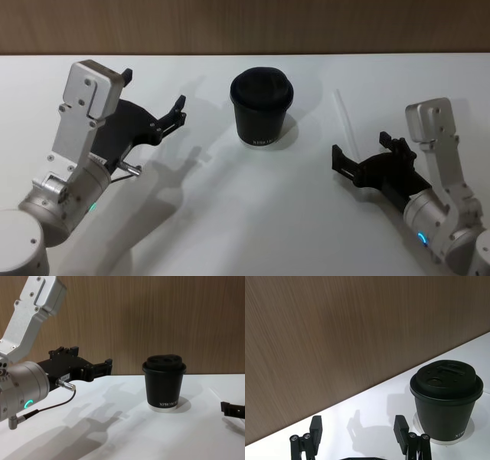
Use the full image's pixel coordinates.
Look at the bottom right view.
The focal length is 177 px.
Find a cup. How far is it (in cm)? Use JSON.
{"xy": [446, 402], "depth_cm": 20.7}
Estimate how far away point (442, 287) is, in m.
0.434
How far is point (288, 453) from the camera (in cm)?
30.3
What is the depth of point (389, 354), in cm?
44.0
